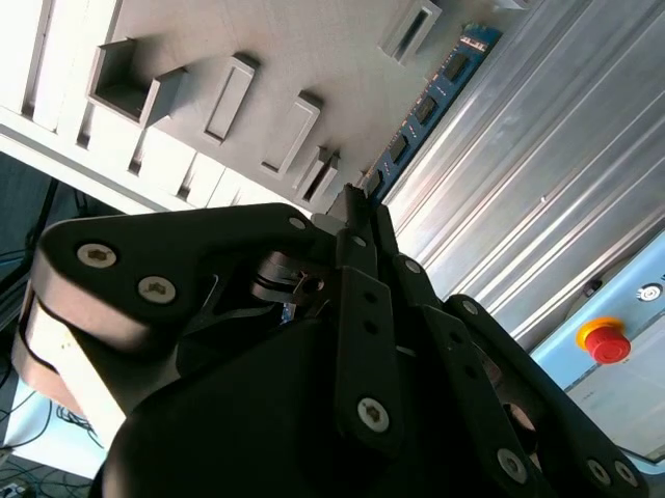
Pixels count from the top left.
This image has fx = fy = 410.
Tell me the distance between the camera and the red stop button at <604, 340>. In inches, please. Digits only. -> 12.3
Tell me the distance between the camera and point <232, 20>. In inches, please. Digits only. -> 9.8
Tell me the distance between the camera and point <120, 411>. In inches, please. Digits only. -> 2.6
Tell me the distance between the camera and point <515, 279>. In inches, please. Digits only. -> 13.8
Tell me the distance between the camera and point <260, 64>. In inches, please. Digits only. -> 10.3
